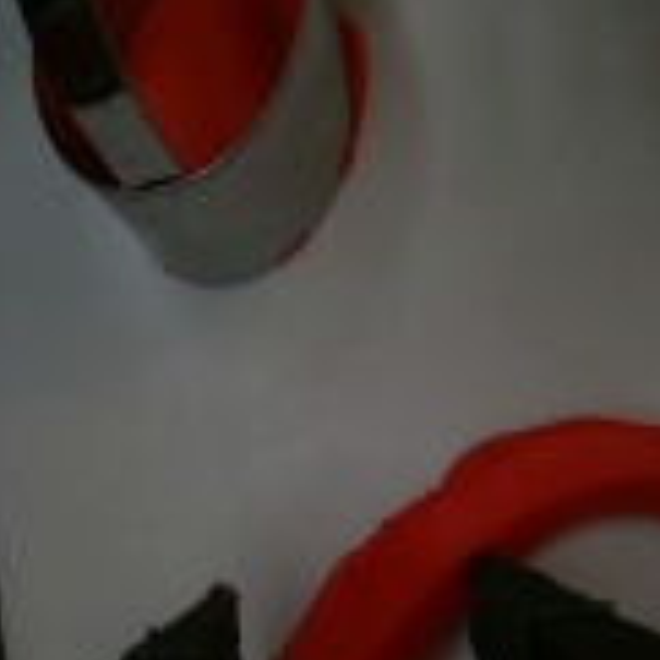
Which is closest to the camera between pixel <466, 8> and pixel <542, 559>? Pixel <542, 559>.
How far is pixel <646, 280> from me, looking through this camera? About 15.9 centimeters.
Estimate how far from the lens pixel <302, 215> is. About 17.8 centimeters.
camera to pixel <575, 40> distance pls About 17.5 centimeters.
